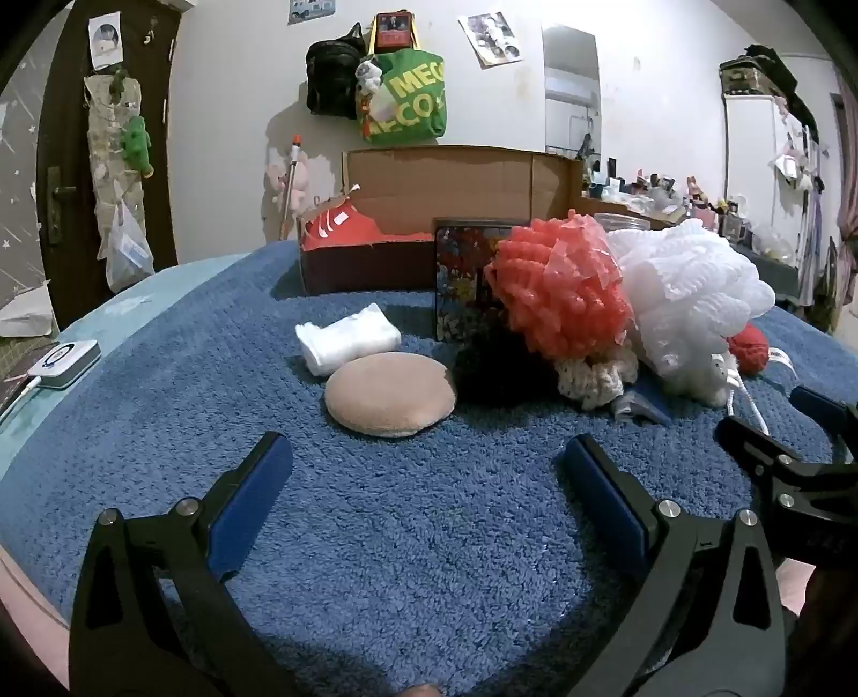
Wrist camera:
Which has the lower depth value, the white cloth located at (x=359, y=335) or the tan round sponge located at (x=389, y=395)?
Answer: tan round sponge
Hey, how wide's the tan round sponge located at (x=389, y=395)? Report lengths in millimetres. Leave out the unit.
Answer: 51
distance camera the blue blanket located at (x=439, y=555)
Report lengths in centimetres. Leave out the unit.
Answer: 7.5
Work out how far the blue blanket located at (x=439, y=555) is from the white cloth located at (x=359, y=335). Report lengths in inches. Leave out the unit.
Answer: 4.2
